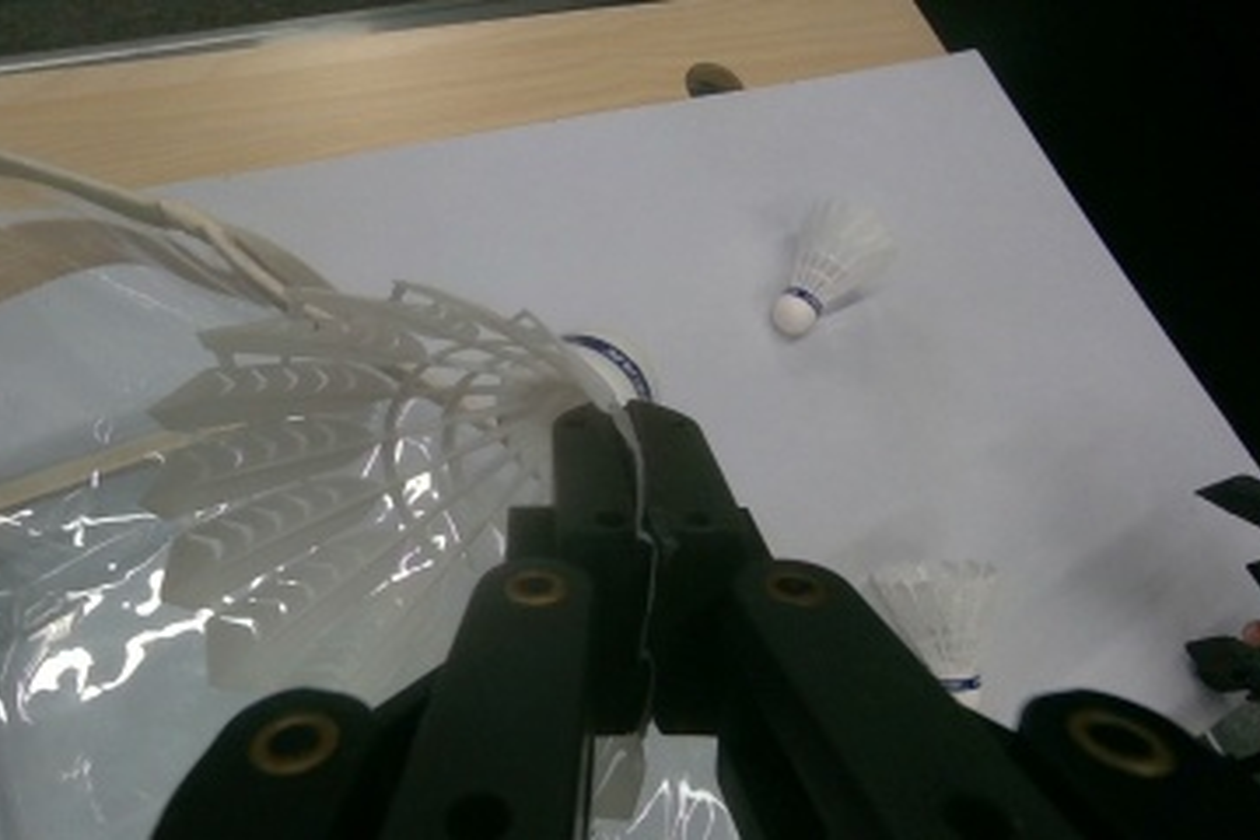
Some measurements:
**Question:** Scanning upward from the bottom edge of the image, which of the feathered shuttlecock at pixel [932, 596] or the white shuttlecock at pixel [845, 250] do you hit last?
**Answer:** The white shuttlecock.

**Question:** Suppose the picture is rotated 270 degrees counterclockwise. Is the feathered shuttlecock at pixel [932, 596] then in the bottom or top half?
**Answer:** Bottom.

